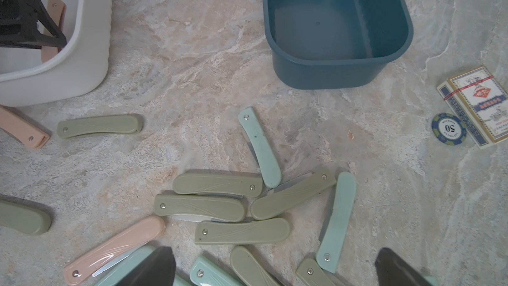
Query: Identify which of the green knife at (261, 283) and the poker chip is closer to the gripper's fingertips.
Result: green knife
Query: Which should be considered farther from the gripper's fingertips, the teal knife at (259, 147) or the blue bin at (338, 22)?
Result: blue bin
